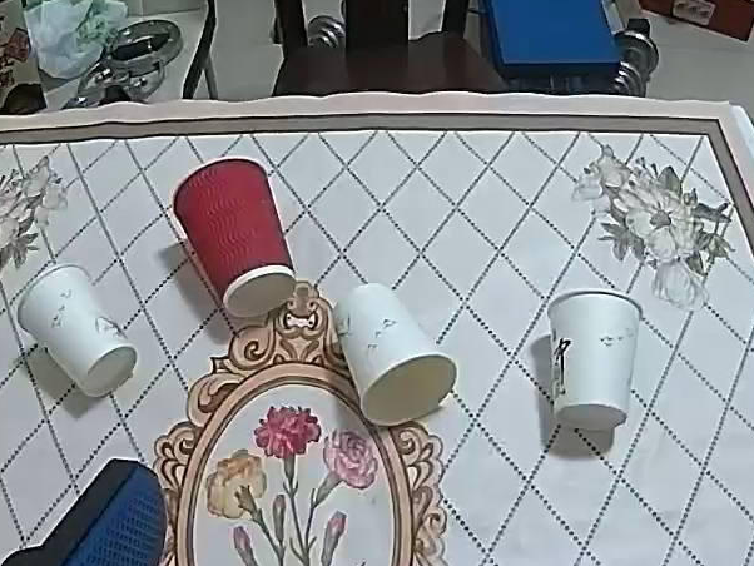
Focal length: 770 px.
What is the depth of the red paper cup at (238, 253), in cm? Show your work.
Real size ≈ 12.9 cm
Edges: (212, 163), (256, 316)
Apparent size = sqrt((256 - 212)^2 + (316 - 163)^2) = 159 px
Distance = focal length * real size / apparent size = 770 * 12.9 / 159 = 62.5 cm
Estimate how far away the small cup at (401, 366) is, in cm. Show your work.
Real size ≈ 10.4 cm
Edges: (375, 285), (419, 418)
Apparent size = sqrt((419 - 375)^2 + (418 - 285)^2) = 140 px
Distance = focal length * real size / apparent size = 770 * 10.4 / 140 = 57.2 cm
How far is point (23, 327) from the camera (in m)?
0.539
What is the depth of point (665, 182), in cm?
75.1
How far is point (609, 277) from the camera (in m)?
0.667
